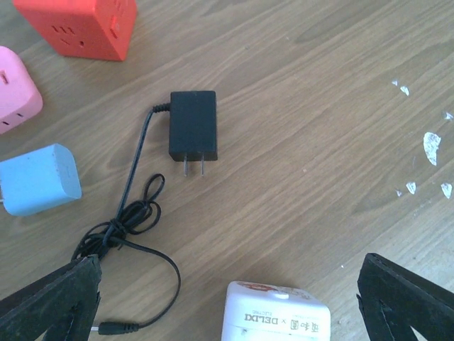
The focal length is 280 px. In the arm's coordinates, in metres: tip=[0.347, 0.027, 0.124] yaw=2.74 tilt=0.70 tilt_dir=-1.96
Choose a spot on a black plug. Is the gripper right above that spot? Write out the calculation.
Black plug: pixel (193, 133)
Where the gripper would land: (230, 258)
Gap right in the image: about -0.025 m
Gap up in the image: about 0.088 m
Image right, in the arm's axes = (cos(yaw), sin(yaw)) = (cos(2.74), sin(2.74)) = (-0.920, 0.391)
Image up, in the arm's axes = (-sin(yaw), cos(yaw)) = (-0.391, -0.920)
Move = gap right * image right + gap up * image up = -0.025 * (-0.920, 0.391) + 0.088 * (-0.391, -0.920) = (-0.011, -0.091) m
Goal = tip + move = (0.347, 0.027) + (-0.011, -0.091) = (0.336, -0.064) m
Distance to move = sqrt((-0.011)^2 + (-0.091)^2) = 0.092 m
Lined up (within 0.02 m)? 0.092 >= 0.02, so no
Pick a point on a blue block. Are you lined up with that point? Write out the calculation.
Blue block: pixel (40, 181)
Where the gripper would land: (230, 258)
Gap right in the image: about -0.131 m
Gap up in the image: about 0.054 m
Image right, in the arm's axes = (cos(yaw), sin(yaw)) = (cos(2.74), sin(2.74)) = (-0.920, 0.391)
Image up, in the arm's axes = (-sin(yaw), cos(yaw)) = (-0.391, -0.920)
Move = gap right * image right + gap up * image up = -0.131 * (-0.920, 0.391) + 0.054 * (-0.391, -0.920) = (0.099, -0.101) m
Goal = tip + move = (0.347, 0.027) + (0.099, -0.101) = (0.446, -0.074) m
Distance to move = sqrt(0.099^2 + (-0.101)^2) = 0.141 m
Lined up (within 0.02 m)? 0.141 >= 0.02, so no
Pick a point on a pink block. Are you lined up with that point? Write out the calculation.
Pink block: pixel (21, 99)
Where the gripper would land: (230, 258)
Gap right in the image: about -0.163 m
Gap up in the image: about 0.124 m
Image right, in the arm's axes = (cos(yaw), sin(yaw)) = (cos(2.74), sin(2.74)) = (-0.920, 0.391)
Image up, in the arm's axes = (-sin(yaw), cos(yaw)) = (-0.391, -0.920)
Move = gap right * image right + gap up * image up = -0.163 * (-0.920, 0.391) + 0.124 * (-0.391, -0.920) = (0.101, -0.178) m
Goal = tip + move = (0.347, 0.027) + (0.101, -0.178) = (0.448, -0.151) m
Distance to move = sqrt(0.101^2 + (-0.178)^2) = 0.205 m
Lined up (within 0.02 m)? 0.205 >= 0.02, so no
